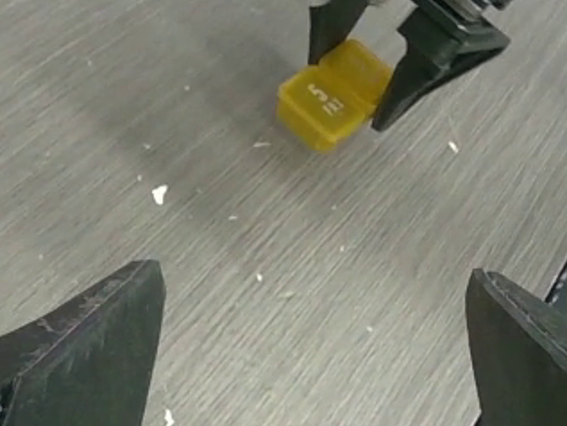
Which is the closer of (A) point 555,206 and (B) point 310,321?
(B) point 310,321

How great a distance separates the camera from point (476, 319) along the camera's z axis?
5.40 inches

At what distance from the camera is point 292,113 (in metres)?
0.35

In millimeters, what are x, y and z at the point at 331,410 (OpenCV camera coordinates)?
(22, 91, 323)

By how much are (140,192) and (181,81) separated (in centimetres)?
7.3

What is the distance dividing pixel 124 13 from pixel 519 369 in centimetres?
33.5

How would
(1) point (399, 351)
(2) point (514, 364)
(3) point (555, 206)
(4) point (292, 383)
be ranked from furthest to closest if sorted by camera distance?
(3) point (555, 206)
(1) point (399, 351)
(4) point (292, 383)
(2) point (514, 364)

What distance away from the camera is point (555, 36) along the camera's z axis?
1.675 ft

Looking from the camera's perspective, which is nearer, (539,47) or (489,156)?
(489,156)

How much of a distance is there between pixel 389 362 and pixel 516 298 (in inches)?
9.13

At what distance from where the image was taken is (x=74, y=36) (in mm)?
371

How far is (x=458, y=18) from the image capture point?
9.94 inches

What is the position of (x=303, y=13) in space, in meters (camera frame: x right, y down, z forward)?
(0.013, -0.124, 0.433)

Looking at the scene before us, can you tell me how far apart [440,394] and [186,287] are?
135 millimetres

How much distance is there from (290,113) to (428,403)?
0.16m

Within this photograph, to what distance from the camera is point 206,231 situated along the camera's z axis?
34.4 cm

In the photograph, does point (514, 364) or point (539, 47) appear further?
point (539, 47)

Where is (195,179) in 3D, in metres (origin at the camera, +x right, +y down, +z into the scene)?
(-0.044, -0.017, 0.355)

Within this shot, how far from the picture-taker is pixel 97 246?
1.059 feet

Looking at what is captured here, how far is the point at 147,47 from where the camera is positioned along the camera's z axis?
383 mm

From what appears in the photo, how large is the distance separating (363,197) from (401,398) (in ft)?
0.36

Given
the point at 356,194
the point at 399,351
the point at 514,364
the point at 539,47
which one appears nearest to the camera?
the point at 514,364

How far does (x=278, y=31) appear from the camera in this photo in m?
0.42
